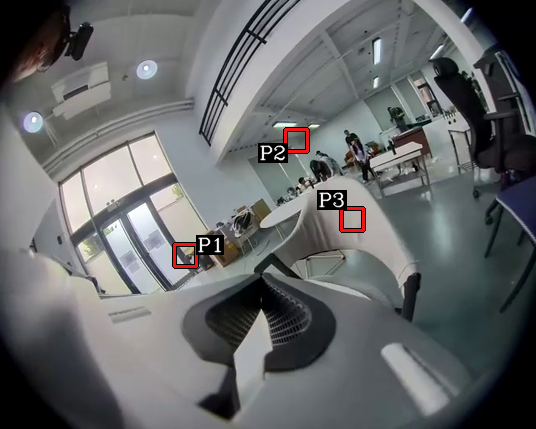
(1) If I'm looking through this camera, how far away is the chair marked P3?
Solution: About 1.2 feet.
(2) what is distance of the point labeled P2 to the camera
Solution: About 19.7 feet.
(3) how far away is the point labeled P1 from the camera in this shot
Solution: About 9.6 feet.
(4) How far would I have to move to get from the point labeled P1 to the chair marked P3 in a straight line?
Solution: About 12.1 feet.
